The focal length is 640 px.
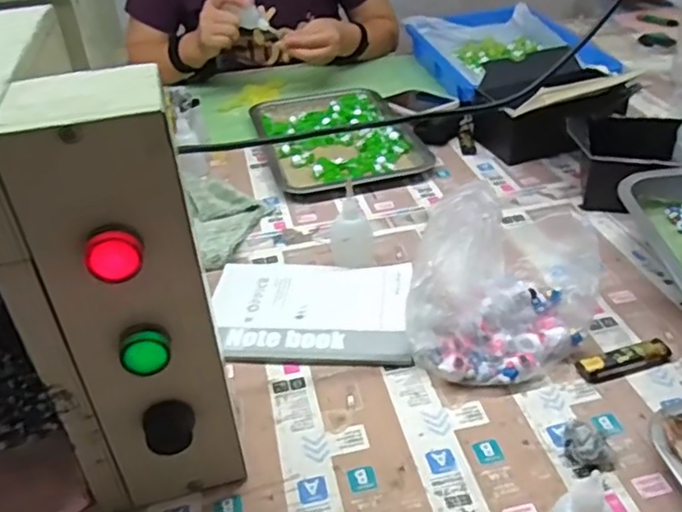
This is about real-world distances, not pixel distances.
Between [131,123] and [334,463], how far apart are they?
28.4 cm

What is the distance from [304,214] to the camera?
2.482 ft

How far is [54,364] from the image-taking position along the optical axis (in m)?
0.365

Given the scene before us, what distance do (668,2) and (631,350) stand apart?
3.349 ft

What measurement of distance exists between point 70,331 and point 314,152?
54.8cm

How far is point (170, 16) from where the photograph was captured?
3.667 ft

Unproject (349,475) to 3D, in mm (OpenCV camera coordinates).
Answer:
(6, 157, 454)

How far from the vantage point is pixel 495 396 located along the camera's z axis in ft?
1.674

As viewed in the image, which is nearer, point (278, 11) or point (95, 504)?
point (95, 504)

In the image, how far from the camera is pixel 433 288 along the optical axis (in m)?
0.541

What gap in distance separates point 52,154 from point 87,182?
0.020 meters

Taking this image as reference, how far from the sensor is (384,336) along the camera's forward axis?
56.1cm

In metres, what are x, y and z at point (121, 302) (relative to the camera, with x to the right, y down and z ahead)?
(-0.122, 0.026, 0.354)

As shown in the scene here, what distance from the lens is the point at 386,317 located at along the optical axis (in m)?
0.579

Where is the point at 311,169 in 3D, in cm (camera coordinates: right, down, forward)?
(-3.9, -11.2, 82.7)

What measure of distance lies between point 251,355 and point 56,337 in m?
0.217

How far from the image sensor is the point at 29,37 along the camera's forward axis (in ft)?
1.401

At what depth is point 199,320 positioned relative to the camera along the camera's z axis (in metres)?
0.372

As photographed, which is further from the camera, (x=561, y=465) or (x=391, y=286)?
(x=391, y=286)

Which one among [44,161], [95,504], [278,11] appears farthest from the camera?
[278,11]

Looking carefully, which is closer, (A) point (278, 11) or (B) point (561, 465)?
(B) point (561, 465)

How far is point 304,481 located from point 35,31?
367mm

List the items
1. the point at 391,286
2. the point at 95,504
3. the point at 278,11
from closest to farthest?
the point at 95,504 → the point at 391,286 → the point at 278,11
